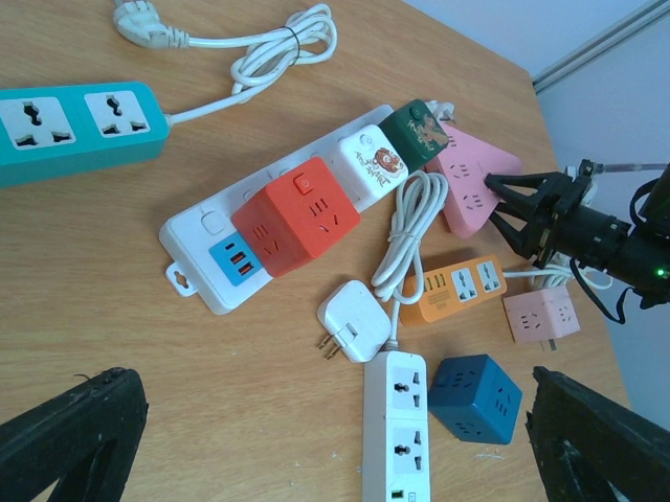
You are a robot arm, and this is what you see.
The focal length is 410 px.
Reading this image like a line of Arabic text, which would you reach first, the teal USB socket or the dark green cube plug at <412, 130>? the dark green cube plug
Would the centre of the photo get closer to the teal USB socket if the teal USB socket were nudged slightly rightward? yes
Pulling a blind down over this picture from the top, which disappears first: the dark green cube plug at <412, 130> or the white corded plug at <354, 319>? the dark green cube plug
